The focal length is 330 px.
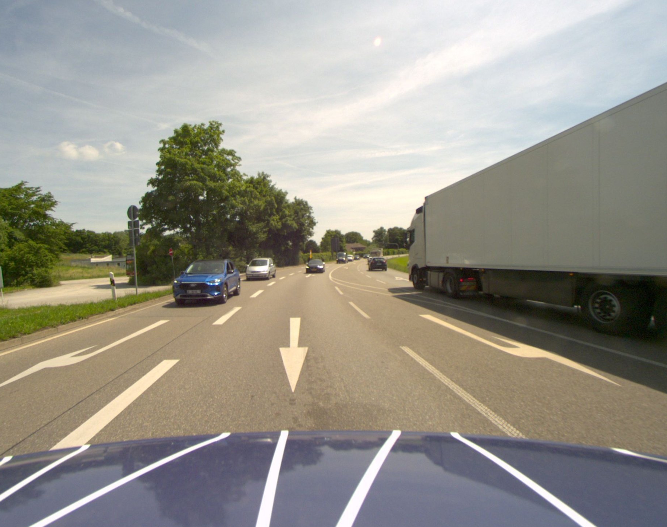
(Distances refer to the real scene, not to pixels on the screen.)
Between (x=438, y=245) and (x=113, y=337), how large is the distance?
11.2 metres

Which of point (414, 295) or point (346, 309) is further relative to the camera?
point (414, 295)

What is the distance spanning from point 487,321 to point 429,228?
21.4 ft

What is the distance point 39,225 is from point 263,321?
3195 cm

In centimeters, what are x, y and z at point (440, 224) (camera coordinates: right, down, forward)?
(383, -146, 1304)

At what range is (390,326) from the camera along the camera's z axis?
8.07 meters

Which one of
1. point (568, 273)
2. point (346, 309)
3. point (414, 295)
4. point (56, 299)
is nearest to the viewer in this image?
point (568, 273)

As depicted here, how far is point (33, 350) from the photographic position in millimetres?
5856

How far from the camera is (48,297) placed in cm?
1729

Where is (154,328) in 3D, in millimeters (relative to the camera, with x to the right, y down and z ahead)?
(-4709, 1690, 8039)

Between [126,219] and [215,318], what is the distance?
21.3 feet

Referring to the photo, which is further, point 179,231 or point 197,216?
point 179,231

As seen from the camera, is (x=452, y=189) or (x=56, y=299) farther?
(x=56, y=299)

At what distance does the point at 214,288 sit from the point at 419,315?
21.8ft

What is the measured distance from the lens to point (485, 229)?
10193 millimetres

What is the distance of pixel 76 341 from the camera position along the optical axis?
658 centimetres

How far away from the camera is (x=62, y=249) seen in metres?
28.8

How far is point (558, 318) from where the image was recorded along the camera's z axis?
9.04 meters

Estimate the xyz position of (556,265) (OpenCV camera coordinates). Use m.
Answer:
(4.58, 0.05, 7.76)

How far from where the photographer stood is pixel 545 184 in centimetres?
798

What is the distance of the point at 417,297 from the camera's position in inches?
527

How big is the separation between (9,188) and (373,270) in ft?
120

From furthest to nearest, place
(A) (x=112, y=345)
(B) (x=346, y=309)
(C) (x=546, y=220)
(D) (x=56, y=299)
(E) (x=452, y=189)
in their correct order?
(D) (x=56, y=299)
(E) (x=452, y=189)
(B) (x=346, y=309)
(C) (x=546, y=220)
(A) (x=112, y=345)
